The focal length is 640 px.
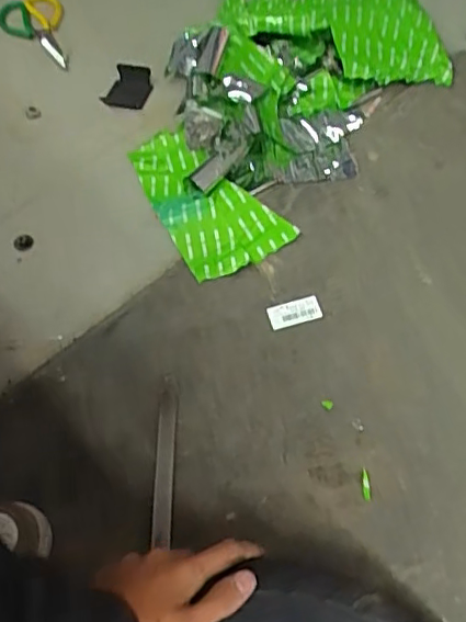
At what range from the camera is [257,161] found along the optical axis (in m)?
0.857

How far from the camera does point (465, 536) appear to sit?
598 mm

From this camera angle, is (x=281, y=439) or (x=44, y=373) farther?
(x=44, y=373)

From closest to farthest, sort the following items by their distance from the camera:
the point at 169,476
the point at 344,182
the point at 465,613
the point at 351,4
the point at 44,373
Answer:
the point at 465,613
the point at 169,476
the point at 44,373
the point at 344,182
the point at 351,4

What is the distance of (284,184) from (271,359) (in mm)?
268

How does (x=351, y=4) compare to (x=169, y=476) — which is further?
(x=351, y=4)

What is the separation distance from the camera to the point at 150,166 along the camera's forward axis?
2.994 ft

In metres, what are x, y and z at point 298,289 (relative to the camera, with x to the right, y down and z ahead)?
(0.079, -0.026, 0.767)

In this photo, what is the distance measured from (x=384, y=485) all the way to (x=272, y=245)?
33.0 centimetres

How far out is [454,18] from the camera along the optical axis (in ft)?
4.068

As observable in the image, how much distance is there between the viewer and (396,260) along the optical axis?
2.570 ft

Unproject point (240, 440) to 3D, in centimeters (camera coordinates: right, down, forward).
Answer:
(0.8, 13.7, 67.1)

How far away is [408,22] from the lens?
0.976 m

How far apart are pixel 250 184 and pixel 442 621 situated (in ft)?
1.909

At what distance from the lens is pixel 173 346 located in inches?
29.00

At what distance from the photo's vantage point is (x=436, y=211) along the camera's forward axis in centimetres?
82.2

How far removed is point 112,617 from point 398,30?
0.888m

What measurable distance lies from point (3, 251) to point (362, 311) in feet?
1.571

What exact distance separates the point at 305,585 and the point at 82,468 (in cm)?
30.4

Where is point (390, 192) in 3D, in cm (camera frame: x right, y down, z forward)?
(21.0, -15.7, 84.9)

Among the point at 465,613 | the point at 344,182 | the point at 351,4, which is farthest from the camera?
the point at 351,4

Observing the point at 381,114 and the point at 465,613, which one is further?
the point at 381,114

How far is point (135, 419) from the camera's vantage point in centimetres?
69.2
